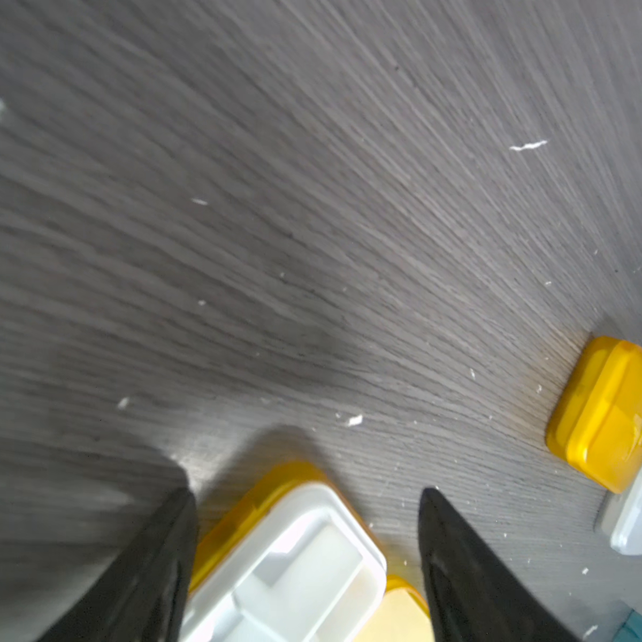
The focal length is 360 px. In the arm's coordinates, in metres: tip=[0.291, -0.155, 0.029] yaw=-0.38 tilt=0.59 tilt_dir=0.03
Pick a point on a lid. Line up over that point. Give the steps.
Lid: at (636, 513)
Going straight down, the gripper lands at: (291, 505)
Error right in the picture: about 0.287 m
Error up in the picture: about -0.130 m
Picture right, in the arm's axes = (cos(yaw), sin(yaw)) = (cos(-0.38), sin(-0.38)) = (0.929, -0.371)
Picture up, in the arm's axes = (-sin(yaw), cos(yaw)) = (0.371, 0.929)
Move = error right * picture right + error up * picture up = 0.287 * (0.929, -0.371) + (-0.130) * (0.371, 0.929) = (0.218, -0.227) m
New position = tip + move = (0.291, -0.155) + (0.218, -0.227) = (0.509, -0.382) m
Length of the move = sqrt(0.218^2 + (-0.227)^2) = 0.315 m
Lined up to begin with (within 0.02 m)? 0.315 >= 0.02, so no
